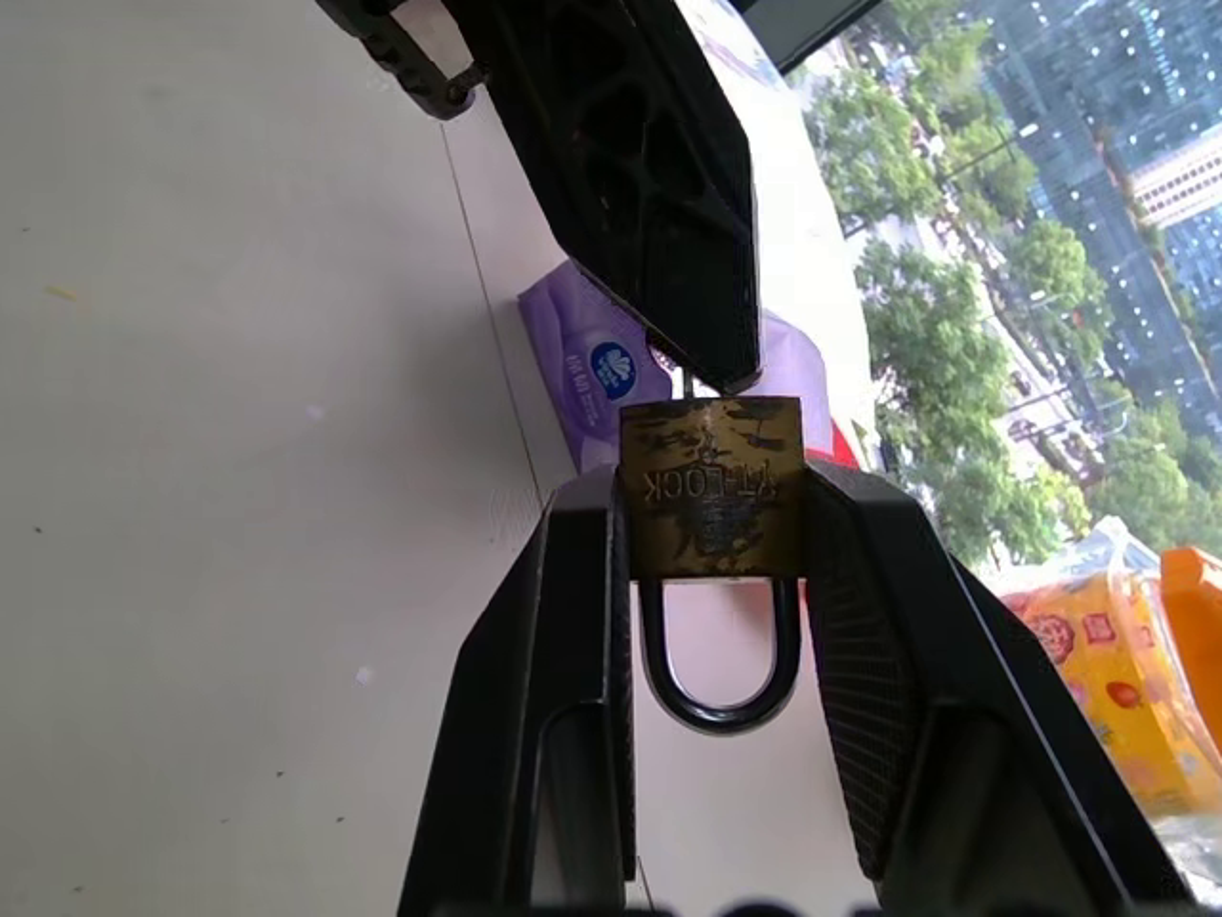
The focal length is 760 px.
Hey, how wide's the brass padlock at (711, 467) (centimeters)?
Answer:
Probably around 2.2 centimeters.
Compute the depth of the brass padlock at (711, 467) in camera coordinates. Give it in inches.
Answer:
Roughly 3.8 inches.
